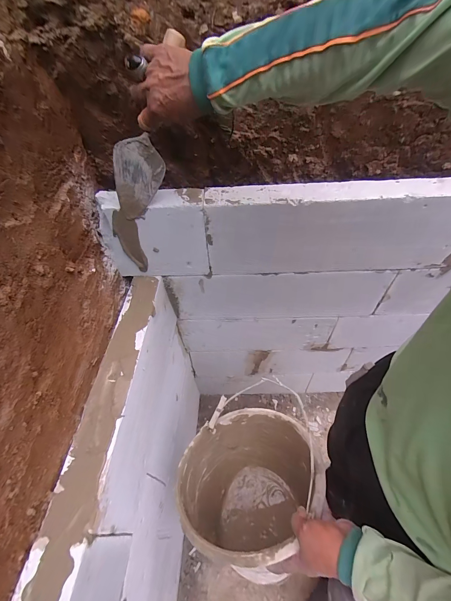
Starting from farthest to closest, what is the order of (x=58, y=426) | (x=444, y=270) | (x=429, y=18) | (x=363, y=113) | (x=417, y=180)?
(x=444, y=270)
(x=417, y=180)
(x=363, y=113)
(x=58, y=426)
(x=429, y=18)

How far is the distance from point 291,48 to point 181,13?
247 mm

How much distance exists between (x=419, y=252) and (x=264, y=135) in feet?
1.48

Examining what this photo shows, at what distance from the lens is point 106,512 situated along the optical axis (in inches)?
16.46

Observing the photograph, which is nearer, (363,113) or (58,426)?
(58,426)

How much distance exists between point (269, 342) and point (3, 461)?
742 mm

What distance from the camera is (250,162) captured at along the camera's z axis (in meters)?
0.57

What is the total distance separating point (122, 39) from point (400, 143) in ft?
1.79

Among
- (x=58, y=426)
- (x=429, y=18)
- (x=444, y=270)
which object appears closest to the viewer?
(x=429, y=18)

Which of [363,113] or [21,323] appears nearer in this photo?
[21,323]

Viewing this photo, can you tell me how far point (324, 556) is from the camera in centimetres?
36.6

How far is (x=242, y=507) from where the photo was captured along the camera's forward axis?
0.64 m

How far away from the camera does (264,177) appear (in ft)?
1.97

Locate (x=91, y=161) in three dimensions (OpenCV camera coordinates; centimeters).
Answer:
(-29.7, -30.7, 59.4)

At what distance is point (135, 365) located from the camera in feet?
1.78

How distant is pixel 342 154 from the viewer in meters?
0.56

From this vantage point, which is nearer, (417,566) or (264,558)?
(417,566)

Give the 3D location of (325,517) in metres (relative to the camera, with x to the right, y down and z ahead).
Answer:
(0.164, 0.355, 0.437)

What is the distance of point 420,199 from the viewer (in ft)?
1.74

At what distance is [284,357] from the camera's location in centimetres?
102.0

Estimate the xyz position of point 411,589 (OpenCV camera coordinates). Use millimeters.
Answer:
(205, 317, 294)

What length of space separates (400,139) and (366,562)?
70.2 centimetres

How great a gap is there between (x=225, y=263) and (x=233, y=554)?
1.786 ft
